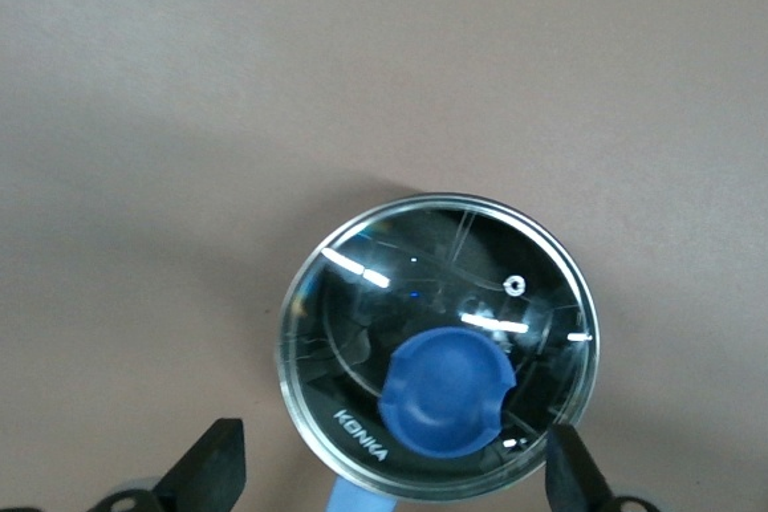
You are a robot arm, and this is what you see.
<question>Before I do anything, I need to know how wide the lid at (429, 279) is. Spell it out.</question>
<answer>eighteen centimetres</answer>
